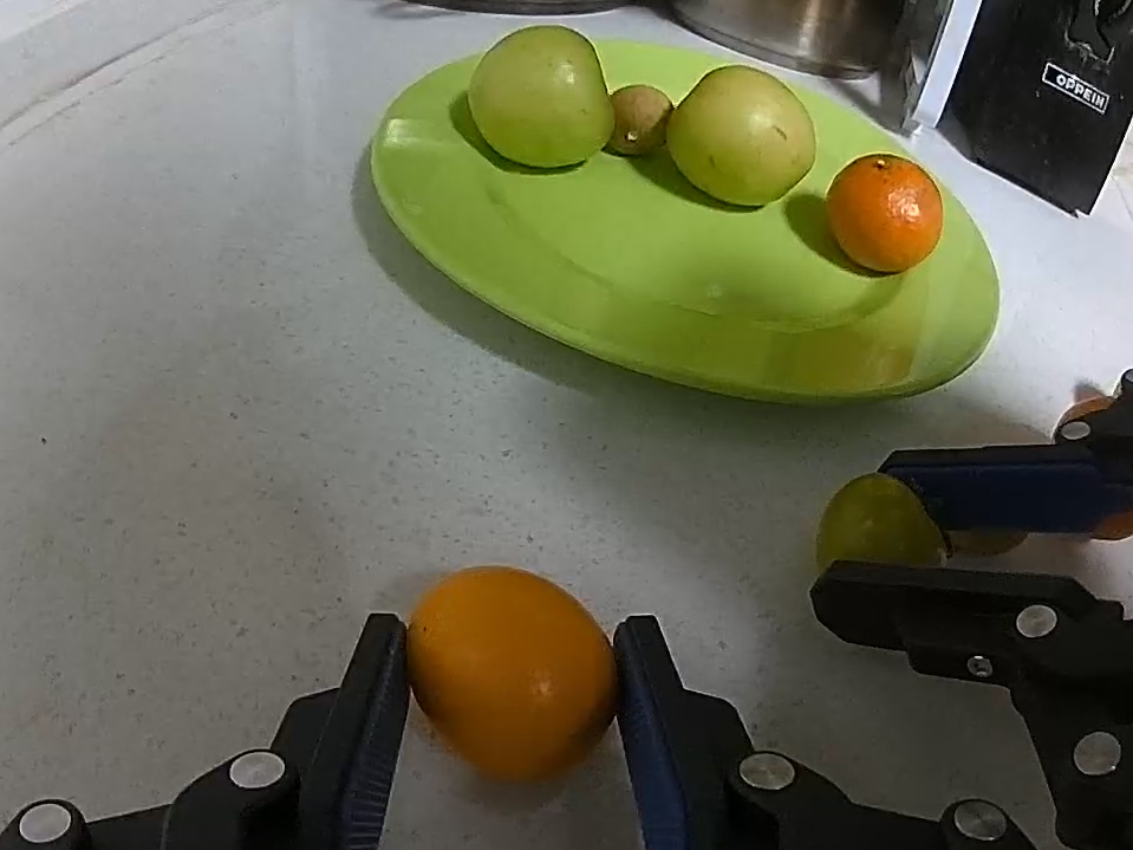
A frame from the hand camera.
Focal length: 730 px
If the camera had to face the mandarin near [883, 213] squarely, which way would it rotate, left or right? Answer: right
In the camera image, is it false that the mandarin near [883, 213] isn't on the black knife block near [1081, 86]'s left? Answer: yes
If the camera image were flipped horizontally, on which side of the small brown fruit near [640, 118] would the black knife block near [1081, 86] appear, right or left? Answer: left
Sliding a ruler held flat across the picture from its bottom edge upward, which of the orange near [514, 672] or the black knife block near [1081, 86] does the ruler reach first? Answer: the orange
